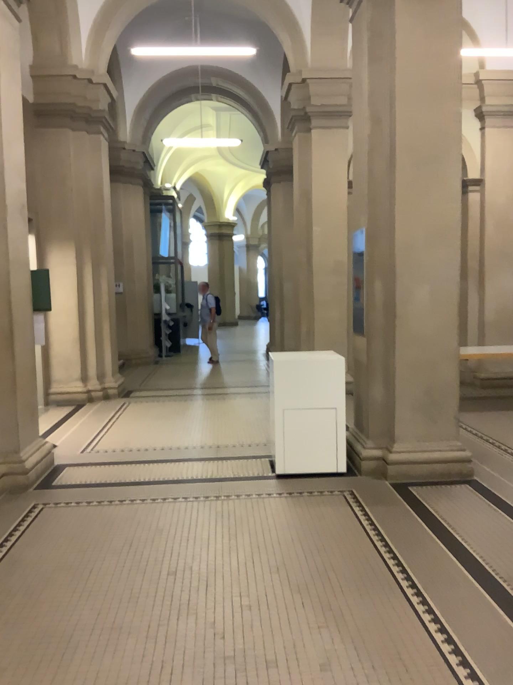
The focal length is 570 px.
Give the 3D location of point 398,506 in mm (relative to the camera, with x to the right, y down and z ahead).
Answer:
(1022, 1221, 4105)

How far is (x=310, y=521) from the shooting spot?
3.85 m

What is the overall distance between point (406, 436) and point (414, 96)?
9.05 feet

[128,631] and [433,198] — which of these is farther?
[433,198]

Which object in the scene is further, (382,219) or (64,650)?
(382,219)

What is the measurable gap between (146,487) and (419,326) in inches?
100

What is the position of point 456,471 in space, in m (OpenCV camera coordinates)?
(1.64, 1.11, 4.67)

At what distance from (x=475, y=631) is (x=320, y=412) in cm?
230

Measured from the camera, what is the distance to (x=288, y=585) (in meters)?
3.02

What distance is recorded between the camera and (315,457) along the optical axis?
15.6ft

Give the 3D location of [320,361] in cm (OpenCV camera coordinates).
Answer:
(55, 22, 480)

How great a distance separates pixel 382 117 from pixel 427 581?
352 centimetres

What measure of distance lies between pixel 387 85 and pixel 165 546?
383 cm

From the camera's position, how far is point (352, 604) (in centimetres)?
283

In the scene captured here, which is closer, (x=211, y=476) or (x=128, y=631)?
(x=128, y=631)

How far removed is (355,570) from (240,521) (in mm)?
952

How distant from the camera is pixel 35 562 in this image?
333 cm

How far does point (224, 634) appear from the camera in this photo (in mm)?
2607

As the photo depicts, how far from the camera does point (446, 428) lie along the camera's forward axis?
476 cm

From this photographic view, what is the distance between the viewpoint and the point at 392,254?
4672mm

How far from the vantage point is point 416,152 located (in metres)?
4.57
